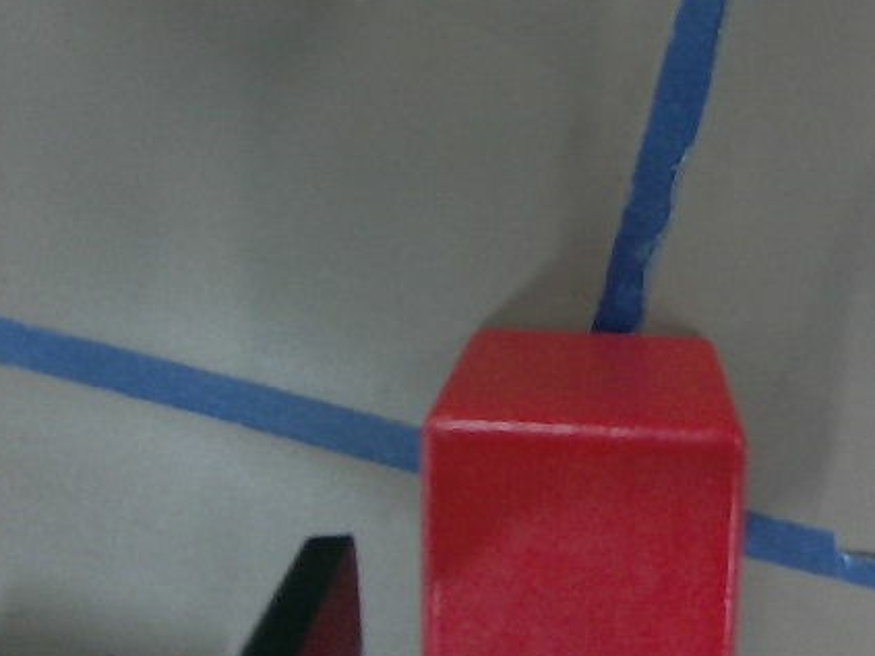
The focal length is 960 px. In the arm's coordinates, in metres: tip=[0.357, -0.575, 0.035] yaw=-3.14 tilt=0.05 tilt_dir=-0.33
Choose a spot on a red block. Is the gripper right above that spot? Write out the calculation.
Red block: pixel (586, 526)
Going straight down, the gripper lands at: (643, 551)
Offset right in the image ≈ -0.009 m
Offset up in the image ≈ 0.010 m
Image right, in the arm's axes = (cos(yaw), sin(yaw)) = (cos(-3.14), sin(-3.14)) = (-1.000, -0.002)
Image up, in the arm's axes = (-sin(yaw), cos(yaw)) = (0.002, -1.000)
Move = offset right · image right + offset up · image up = -0.009 · (-1.000, -0.002) + 0.010 · (0.002, -1.000) = (0.009, -0.010) m
Target = tip + move = (0.357, -0.575) + (0.009, -0.010) = (0.366, -0.585) m
Distance to move = √(0.009² + (-0.010)²) = 0.013 m
Lined up (within 0.02 m)? 0.013 < 0.02, so yes
